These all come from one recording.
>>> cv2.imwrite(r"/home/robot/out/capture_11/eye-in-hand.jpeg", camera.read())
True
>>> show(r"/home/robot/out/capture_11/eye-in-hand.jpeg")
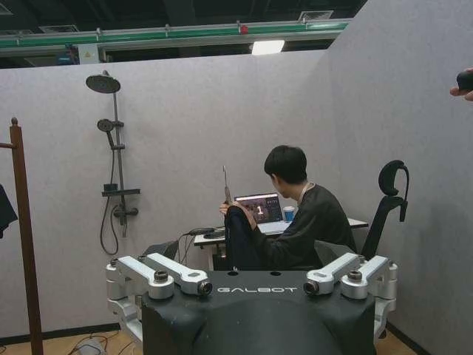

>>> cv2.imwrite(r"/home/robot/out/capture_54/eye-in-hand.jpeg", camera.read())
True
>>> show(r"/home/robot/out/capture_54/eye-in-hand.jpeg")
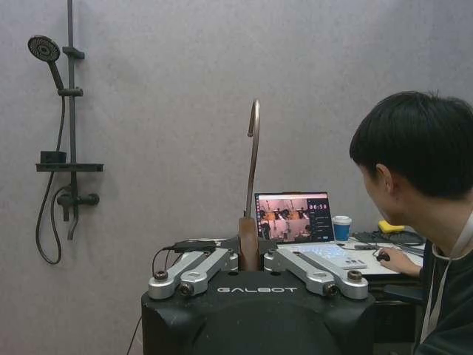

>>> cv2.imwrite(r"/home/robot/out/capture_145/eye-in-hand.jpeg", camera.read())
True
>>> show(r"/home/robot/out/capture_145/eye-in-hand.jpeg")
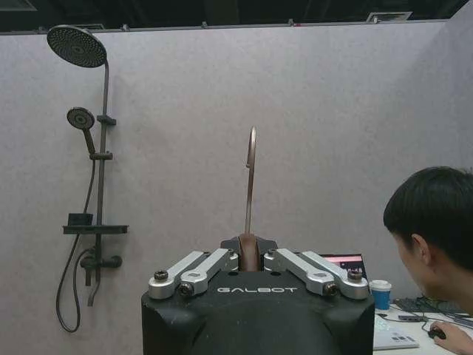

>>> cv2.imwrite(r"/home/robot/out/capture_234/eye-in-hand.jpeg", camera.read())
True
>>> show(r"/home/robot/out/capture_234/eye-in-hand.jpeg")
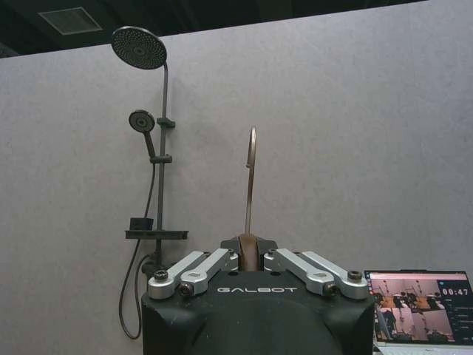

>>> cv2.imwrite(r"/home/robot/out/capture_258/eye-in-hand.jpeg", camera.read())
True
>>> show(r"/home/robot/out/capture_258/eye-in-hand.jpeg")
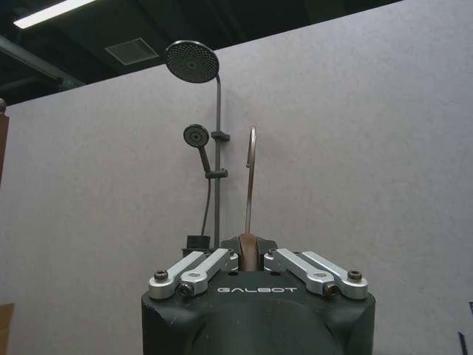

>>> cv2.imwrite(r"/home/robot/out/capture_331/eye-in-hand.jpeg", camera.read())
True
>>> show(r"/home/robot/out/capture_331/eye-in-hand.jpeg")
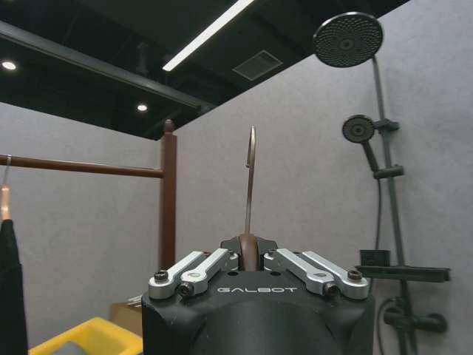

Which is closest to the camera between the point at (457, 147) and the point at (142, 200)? The point at (457, 147).
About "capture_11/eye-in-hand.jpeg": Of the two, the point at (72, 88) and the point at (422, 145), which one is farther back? The point at (72, 88).
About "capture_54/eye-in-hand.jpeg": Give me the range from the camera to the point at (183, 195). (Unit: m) Approximately 1.34m.
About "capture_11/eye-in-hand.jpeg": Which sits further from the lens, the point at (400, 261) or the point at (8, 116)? The point at (8, 116).
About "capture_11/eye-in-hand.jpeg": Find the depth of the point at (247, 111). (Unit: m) Approximately 2.28m.
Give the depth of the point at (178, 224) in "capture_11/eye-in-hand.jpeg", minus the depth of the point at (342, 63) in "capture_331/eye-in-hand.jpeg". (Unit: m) 1.19m.
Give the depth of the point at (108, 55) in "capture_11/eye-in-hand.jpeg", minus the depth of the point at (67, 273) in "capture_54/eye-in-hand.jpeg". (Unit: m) 2.48m.
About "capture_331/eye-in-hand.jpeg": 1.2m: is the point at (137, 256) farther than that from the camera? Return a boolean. True
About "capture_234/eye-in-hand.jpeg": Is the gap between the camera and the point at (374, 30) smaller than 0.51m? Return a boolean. False
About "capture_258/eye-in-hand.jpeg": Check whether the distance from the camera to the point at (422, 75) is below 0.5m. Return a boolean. False
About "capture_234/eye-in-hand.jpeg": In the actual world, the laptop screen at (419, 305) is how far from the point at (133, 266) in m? Approximately 1.21m.
